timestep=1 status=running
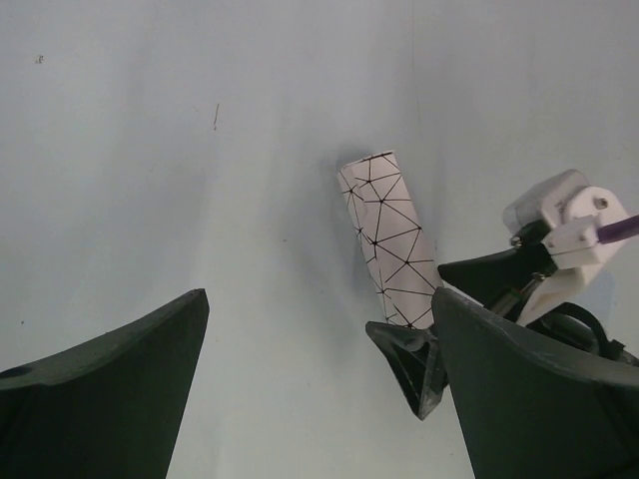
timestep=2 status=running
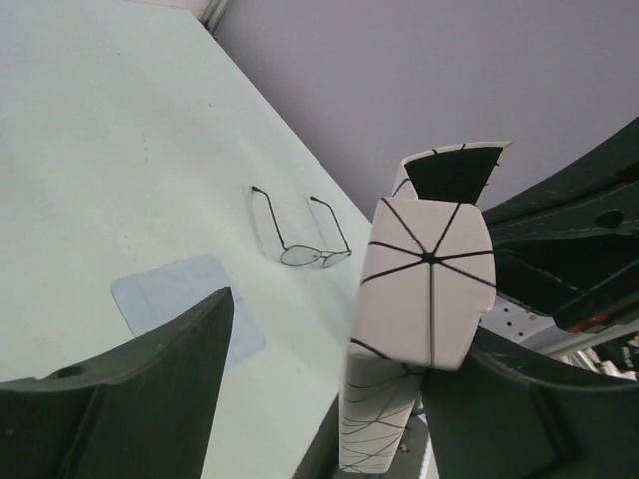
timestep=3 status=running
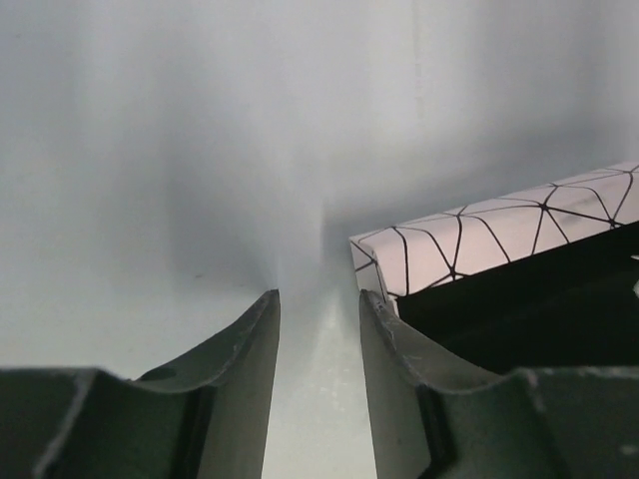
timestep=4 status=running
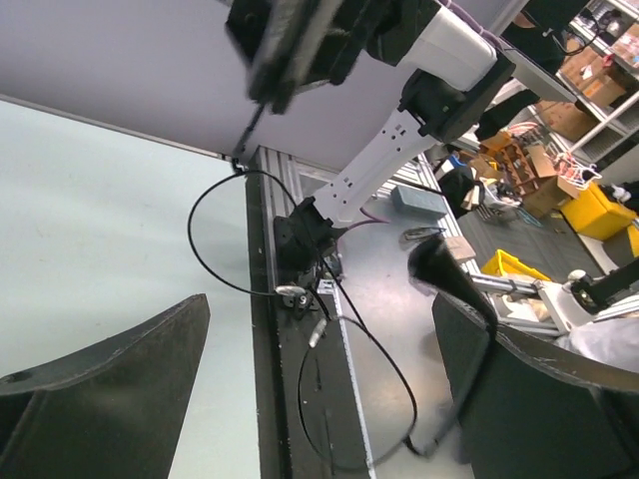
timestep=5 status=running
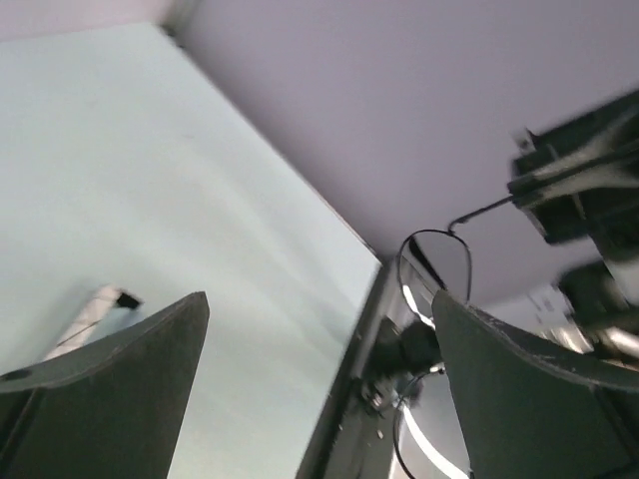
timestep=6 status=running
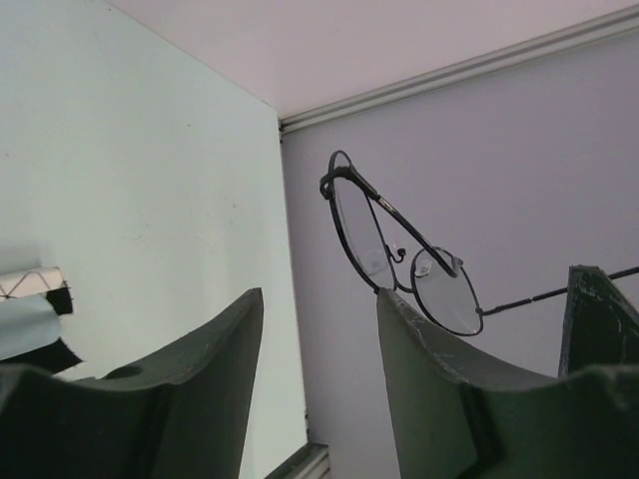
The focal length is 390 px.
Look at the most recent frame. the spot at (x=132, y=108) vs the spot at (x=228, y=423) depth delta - 41.4 centimeters
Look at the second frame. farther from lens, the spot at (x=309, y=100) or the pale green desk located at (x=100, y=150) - The spot at (x=309, y=100)
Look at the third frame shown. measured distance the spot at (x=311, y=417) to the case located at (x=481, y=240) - 10.3 centimeters
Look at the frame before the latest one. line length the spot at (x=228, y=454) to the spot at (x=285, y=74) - 70.2 centimeters
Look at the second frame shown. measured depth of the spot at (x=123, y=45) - 60.0 centimeters
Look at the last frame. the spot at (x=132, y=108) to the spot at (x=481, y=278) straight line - 63.3 centimeters
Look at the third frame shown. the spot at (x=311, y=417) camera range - 16.8 centimeters
